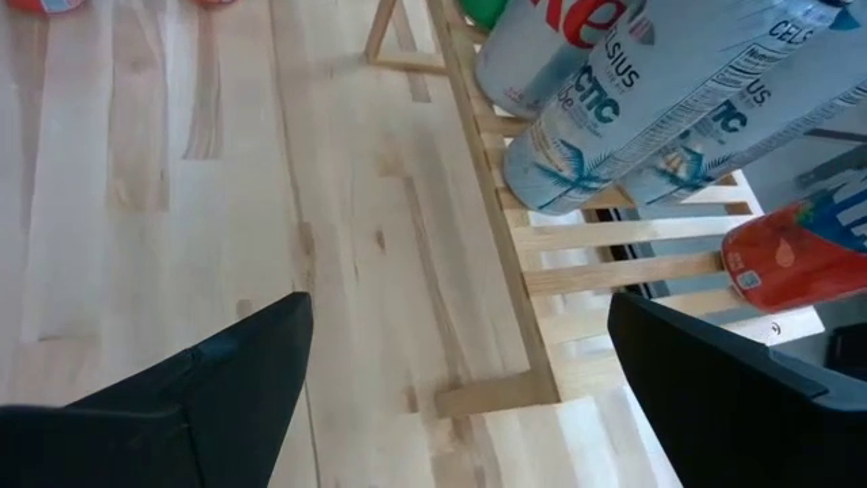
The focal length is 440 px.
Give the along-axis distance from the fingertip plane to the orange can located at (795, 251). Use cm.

That'd be 14.6 cm.

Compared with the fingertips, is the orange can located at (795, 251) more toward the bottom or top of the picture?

The orange can located at (795, 251) is nearer the top of the picture than the fingertips.

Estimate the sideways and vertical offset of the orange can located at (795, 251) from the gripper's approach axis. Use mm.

It's 208 mm right and 42 mm down.

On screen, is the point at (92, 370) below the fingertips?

Yes.

